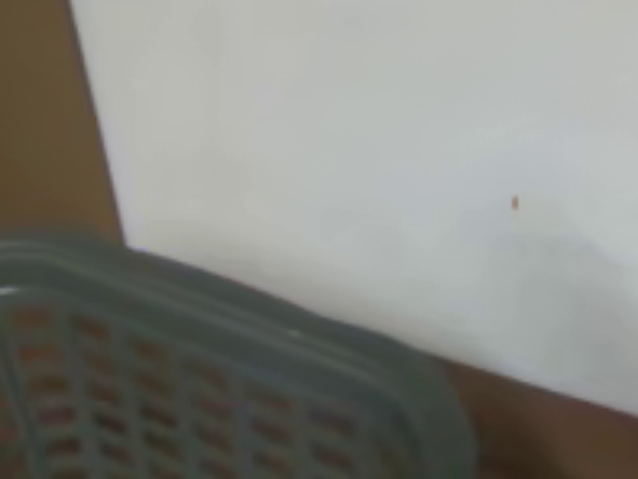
Who is nearer to the camera, point (396, 211) or point (34, 344)? Answer: point (34, 344)
Find out if point (419, 273) is farther than 32 centimetres from the camera Answer: Yes.
Tell me the distance from the camera to point (147, 1). Give it in centimetres. Leave out the unit. Answer: 76.1
Quick one: point (419, 422) or point (127, 283), which is farther out from the camera? Answer: point (127, 283)
For the log: distance between point (127, 283) and point (147, 1) (centimetres)? Leave out the unit. Answer: 31.0
